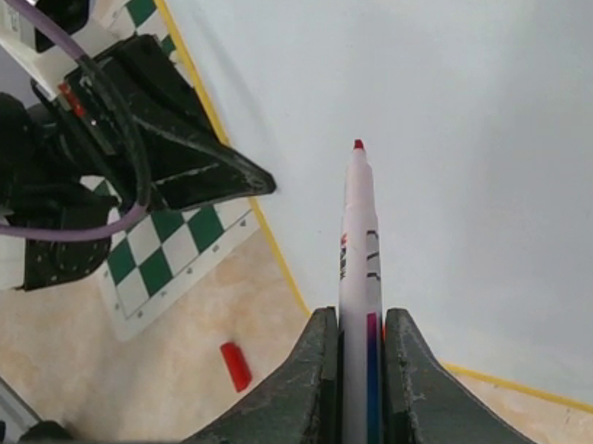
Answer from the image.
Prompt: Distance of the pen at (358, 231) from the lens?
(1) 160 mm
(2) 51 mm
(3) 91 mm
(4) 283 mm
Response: 1

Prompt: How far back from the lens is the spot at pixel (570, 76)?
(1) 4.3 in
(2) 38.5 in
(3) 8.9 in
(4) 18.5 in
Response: 3

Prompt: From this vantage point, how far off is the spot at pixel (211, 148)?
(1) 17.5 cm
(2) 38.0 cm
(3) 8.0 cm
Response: 2

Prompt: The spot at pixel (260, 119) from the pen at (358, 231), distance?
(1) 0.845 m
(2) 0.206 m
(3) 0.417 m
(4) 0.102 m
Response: 2

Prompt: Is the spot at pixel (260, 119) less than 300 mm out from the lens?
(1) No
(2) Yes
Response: 1

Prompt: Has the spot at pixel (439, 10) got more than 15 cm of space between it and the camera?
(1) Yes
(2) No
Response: 1

